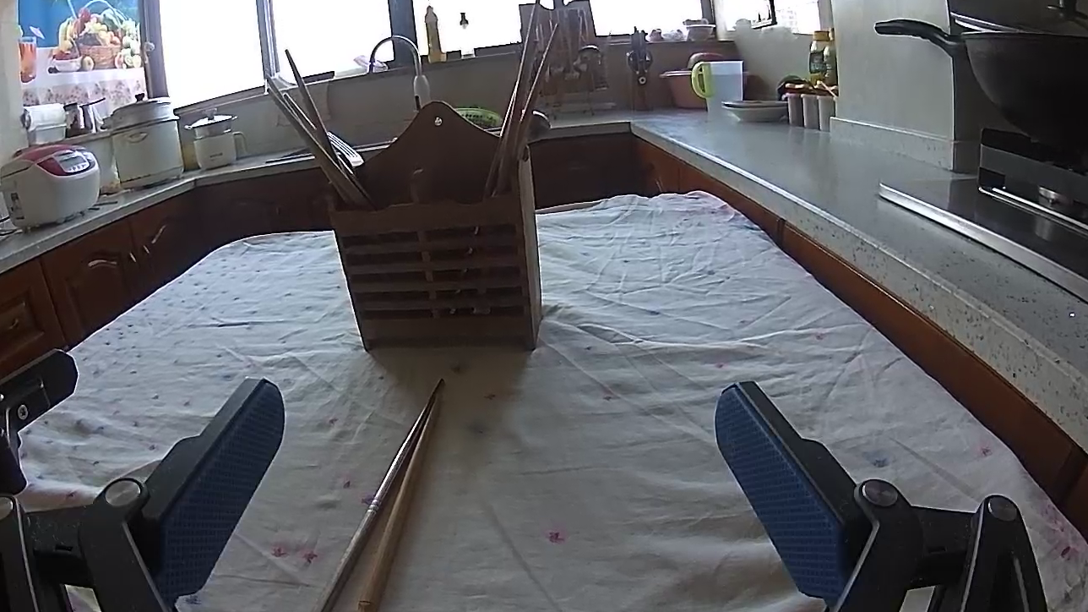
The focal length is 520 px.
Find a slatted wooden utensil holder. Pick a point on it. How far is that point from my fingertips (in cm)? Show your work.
Where the fingertips would meet: pixel (499, 374), depth ≈ 12.9 cm
Slatted wooden utensil holder: pixel (440, 267), depth ≈ 38.1 cm
Ahead = object depth - fingertip depth = 38.1 - 12.9 = 25.2 cm
Right of the fingertips ≈ -4.1 cm
Down from the fingertips ≈ -1.0 cm
Distance = √(ahead² + right² + down²) = √(25.2² + (-4.1)² + (-1.0)²) = 25.6 cm
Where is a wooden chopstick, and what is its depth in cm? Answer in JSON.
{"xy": [323, 607], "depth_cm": 17.1}
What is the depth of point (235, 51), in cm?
216.8
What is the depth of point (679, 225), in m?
0.616
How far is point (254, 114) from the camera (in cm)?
204.8
